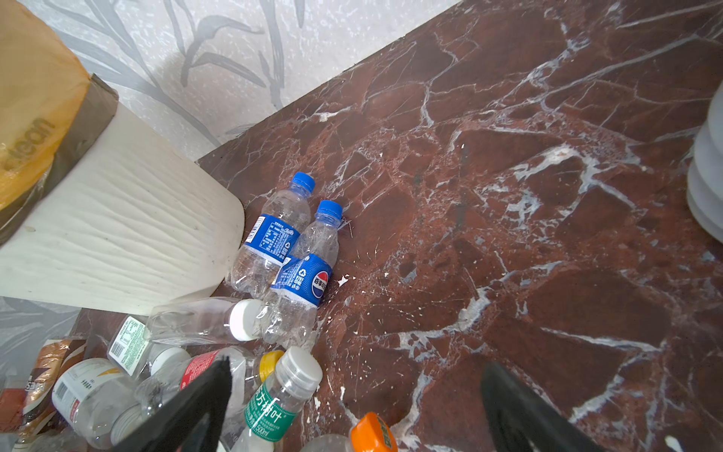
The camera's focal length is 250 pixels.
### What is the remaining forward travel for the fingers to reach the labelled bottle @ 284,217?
0.220 m

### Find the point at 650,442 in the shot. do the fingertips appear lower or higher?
Higher

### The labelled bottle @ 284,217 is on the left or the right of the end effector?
Left

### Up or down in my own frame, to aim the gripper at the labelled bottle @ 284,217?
Down

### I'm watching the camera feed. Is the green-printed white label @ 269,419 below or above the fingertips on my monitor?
Below

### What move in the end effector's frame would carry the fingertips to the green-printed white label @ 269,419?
0.065 m left, 0.135 m down, 0.058 m forward

